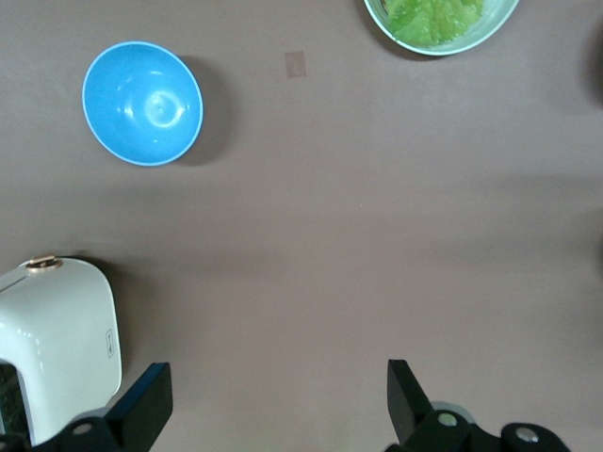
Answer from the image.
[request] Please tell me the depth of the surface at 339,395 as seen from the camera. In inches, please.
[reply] ~23.2 in
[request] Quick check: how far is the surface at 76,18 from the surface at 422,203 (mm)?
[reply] ~495 mm
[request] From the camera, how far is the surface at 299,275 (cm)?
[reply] ~53.1 cm
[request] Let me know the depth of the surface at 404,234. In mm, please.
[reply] ~518 mm
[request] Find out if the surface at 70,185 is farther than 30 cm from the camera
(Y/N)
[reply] Y
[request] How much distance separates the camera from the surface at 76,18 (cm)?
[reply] ~43.6 cm
